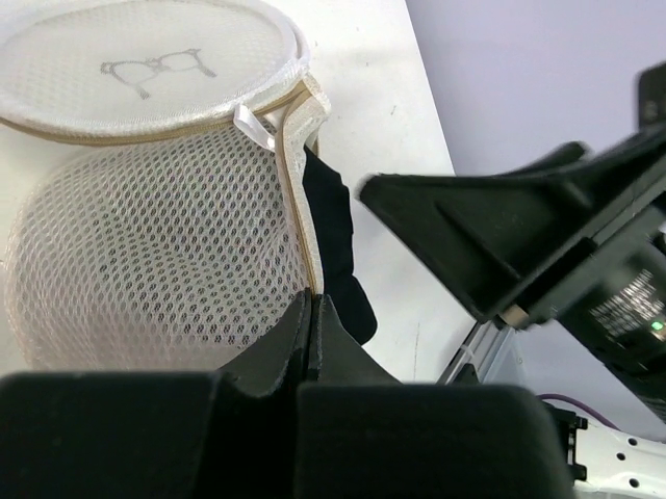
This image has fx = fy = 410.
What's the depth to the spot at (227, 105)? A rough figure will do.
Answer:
roughly 0.18 meters
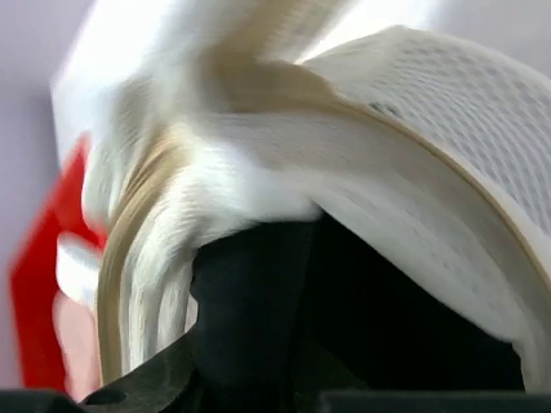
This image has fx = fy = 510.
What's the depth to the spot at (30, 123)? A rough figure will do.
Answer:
roughly 0.82 meters
